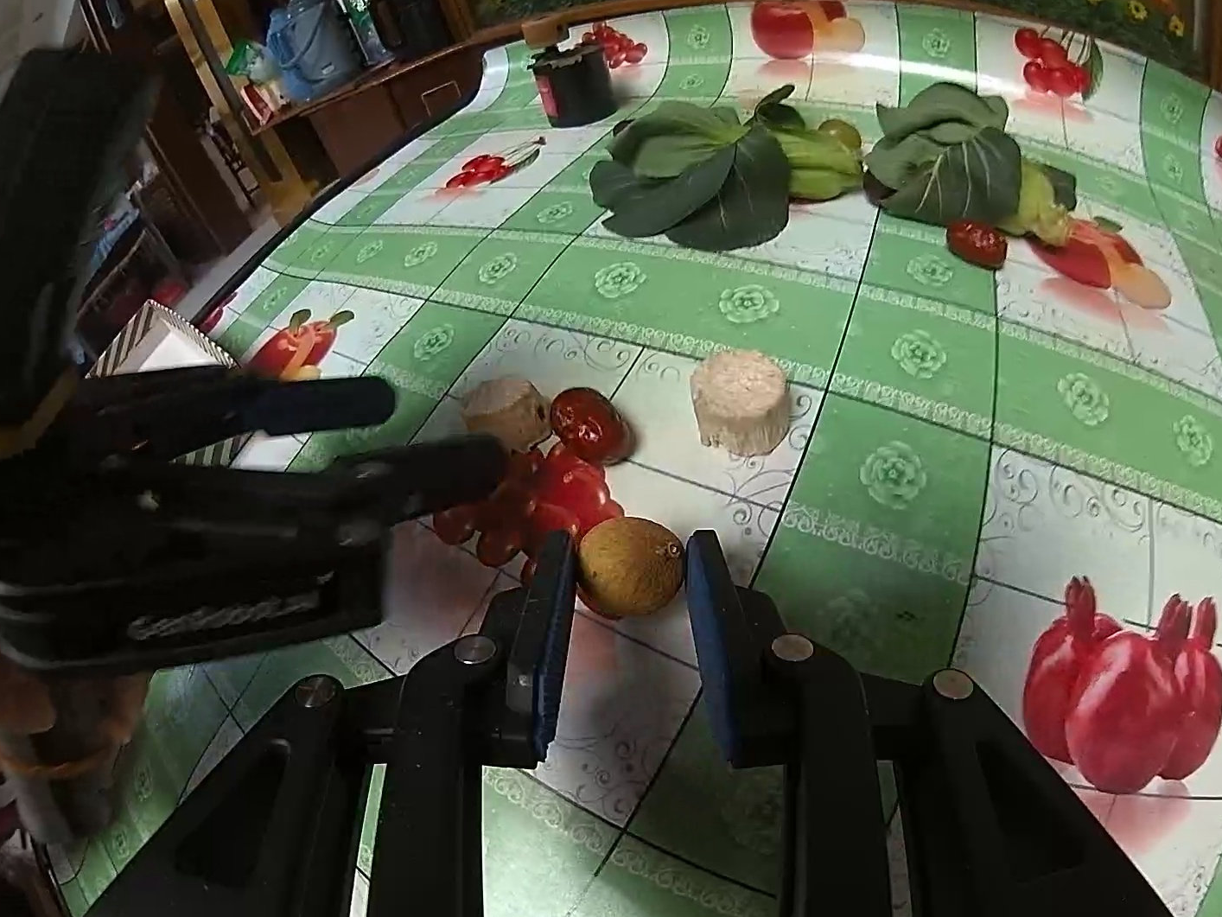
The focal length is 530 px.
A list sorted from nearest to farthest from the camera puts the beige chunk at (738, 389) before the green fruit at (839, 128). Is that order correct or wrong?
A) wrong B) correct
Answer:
B
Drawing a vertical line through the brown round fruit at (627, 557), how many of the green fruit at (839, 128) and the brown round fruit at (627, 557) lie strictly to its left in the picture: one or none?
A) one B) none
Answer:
B
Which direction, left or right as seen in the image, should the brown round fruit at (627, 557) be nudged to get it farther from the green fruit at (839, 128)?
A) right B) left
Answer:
B
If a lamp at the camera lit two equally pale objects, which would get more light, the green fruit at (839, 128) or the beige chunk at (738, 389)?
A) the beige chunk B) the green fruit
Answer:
A
